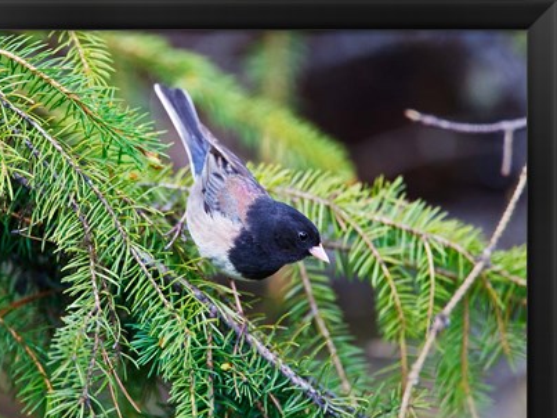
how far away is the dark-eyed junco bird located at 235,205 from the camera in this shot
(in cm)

67.7cm

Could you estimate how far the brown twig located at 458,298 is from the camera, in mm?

632mm

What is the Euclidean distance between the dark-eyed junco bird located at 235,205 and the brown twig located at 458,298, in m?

0.136m

